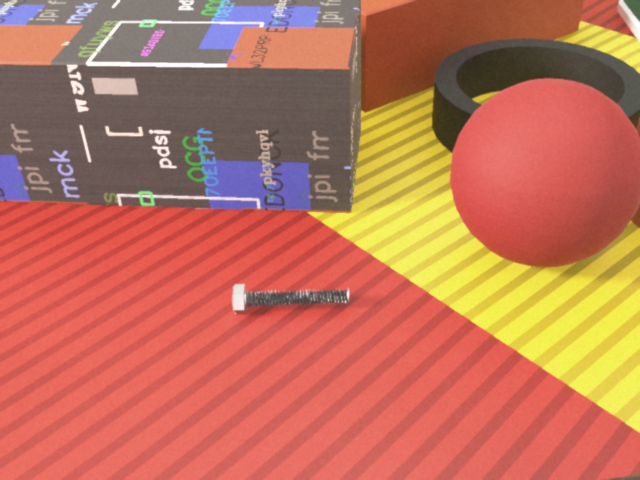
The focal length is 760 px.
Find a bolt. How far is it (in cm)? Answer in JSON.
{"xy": [283, 298], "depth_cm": 26.5}
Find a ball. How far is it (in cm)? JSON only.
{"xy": [547, 173], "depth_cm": 23.9}
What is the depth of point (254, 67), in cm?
27.7
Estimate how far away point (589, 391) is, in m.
0.235
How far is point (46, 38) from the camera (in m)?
0.303
